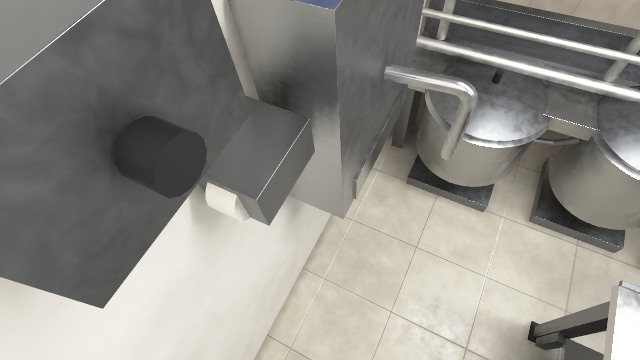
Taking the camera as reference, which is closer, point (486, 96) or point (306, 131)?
point (306, 131)

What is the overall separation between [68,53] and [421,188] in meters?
2.658

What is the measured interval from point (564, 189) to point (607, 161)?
402mm

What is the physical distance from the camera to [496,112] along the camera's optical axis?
199.3cm

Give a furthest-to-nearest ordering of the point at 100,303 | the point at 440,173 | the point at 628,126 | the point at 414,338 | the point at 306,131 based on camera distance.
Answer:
1. the point at 440,173
2. the point at 414,338
3. the point at 628,126
4. the point at 306,131
5. the point at 100,303

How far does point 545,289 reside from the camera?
2.364 m

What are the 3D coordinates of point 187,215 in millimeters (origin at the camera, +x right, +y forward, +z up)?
(-398, 1058, -107)

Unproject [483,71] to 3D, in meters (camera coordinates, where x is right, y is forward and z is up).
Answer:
(0.989, 2.133, 0.656)

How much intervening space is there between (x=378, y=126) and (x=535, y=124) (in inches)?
39.65

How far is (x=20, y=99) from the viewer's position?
35.5 centimetres

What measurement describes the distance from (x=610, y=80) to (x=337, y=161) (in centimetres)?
176.1

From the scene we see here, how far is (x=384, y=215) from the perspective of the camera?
2722mm

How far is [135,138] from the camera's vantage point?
460 millimetres

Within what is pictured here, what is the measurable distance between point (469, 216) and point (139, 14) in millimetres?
2651

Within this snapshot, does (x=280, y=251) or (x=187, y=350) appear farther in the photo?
(x=280, y=251)

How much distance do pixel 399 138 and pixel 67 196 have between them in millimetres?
2690

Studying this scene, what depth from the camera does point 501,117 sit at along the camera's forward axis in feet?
6.515

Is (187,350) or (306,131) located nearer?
(306,131)

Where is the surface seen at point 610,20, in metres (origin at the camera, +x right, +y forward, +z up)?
(2.076, 2.519, 1.140)

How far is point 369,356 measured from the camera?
88.27 inches

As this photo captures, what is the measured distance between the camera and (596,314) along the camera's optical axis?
5.419ft

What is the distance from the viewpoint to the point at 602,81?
1.968 m

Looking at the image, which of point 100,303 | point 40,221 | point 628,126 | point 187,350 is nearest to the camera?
point 40,221
